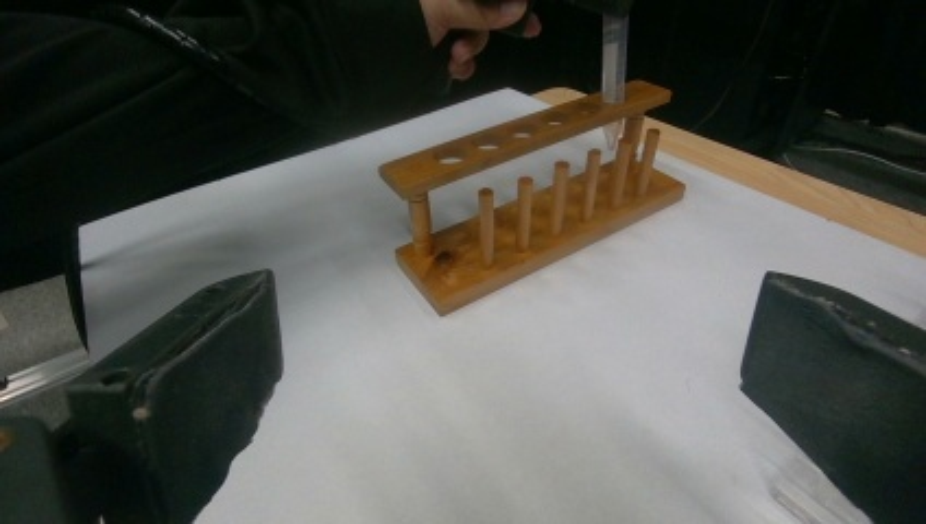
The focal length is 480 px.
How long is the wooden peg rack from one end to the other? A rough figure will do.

194 mm.

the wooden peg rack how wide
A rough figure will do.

102 mm.

